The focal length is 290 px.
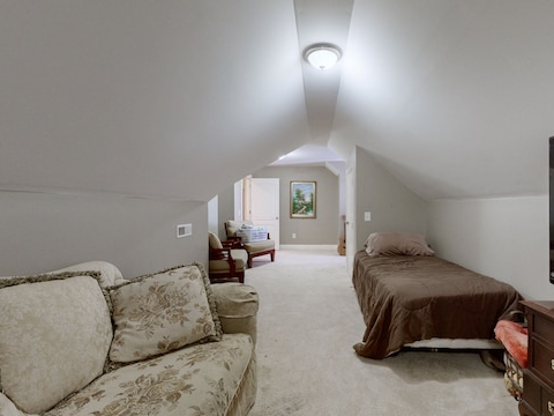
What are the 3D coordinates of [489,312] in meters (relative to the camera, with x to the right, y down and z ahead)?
(1.59, 0.78, 1.99)

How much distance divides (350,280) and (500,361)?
104 inches

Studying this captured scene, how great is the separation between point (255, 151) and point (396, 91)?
194 centimetres

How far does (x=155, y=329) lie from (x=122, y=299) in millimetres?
225

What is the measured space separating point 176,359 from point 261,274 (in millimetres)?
3829

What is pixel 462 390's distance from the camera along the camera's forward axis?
1.76 m

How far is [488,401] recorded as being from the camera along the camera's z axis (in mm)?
1636

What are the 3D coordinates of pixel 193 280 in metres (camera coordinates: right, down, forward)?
(-0.45, 0.40, 1.66)

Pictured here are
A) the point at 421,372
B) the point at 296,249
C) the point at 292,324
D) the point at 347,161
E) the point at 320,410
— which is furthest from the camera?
the point at 296,249

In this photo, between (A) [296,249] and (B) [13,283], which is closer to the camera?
(B) [13,283]

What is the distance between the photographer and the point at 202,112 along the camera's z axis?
6.67 feet

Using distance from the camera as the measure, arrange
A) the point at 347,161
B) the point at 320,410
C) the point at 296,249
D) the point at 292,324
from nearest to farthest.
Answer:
the point at 320,410 → the point at 292,324 → the point at 347,161 → the point at 296,249

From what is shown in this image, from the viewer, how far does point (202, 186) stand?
10.9 ft

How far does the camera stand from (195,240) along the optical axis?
3737 mm

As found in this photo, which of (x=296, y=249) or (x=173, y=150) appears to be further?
(x=296, y=249)

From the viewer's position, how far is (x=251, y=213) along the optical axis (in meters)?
7.90

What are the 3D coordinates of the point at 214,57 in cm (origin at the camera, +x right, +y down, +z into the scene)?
(-34, -84, 166)

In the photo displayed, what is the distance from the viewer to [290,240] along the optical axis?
25.8 feet

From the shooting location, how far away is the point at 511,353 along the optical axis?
157 centimetres

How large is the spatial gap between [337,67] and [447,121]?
1.00 metres

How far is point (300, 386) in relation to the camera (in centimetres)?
192

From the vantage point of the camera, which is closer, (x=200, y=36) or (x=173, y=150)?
(x=200, y=36)

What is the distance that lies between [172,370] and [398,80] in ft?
7.17
